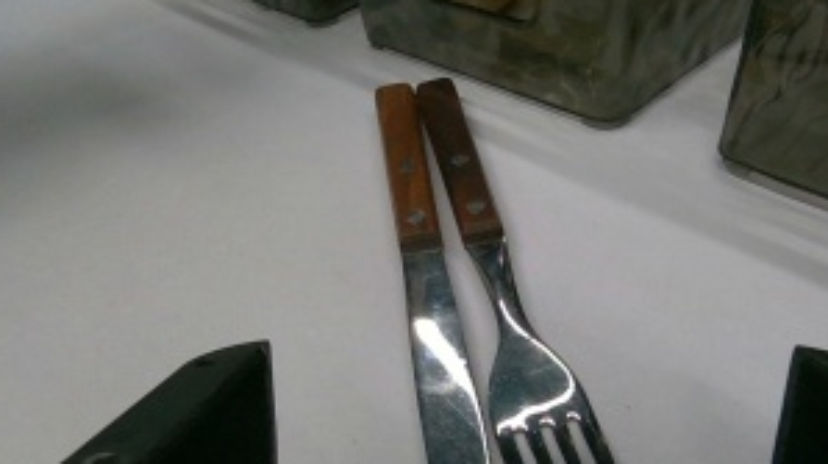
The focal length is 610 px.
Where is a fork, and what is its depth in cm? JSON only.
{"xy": [540, 407], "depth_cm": 14.6}
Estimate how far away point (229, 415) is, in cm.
7.8
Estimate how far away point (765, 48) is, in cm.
16.8
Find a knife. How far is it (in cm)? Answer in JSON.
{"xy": [454, 429], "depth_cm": 14.4}
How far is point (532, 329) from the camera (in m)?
0.163
